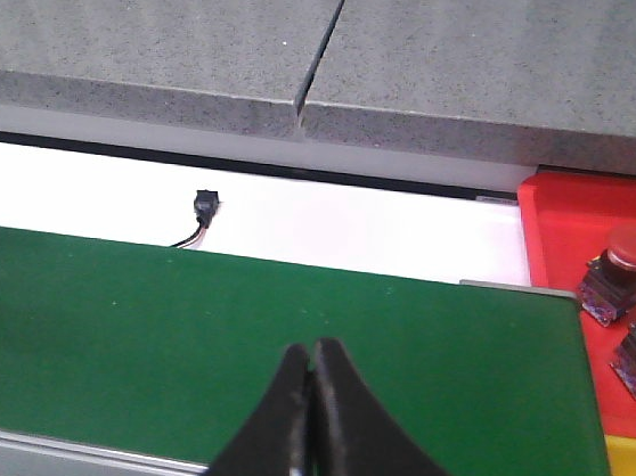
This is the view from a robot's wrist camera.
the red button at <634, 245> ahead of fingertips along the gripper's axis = 27.0cm.
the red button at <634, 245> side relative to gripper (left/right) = Right.
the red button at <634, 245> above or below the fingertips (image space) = Above.
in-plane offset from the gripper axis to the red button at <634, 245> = Right by 22.2cm, down by 7.6cm.
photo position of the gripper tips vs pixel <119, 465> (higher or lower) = Higher.
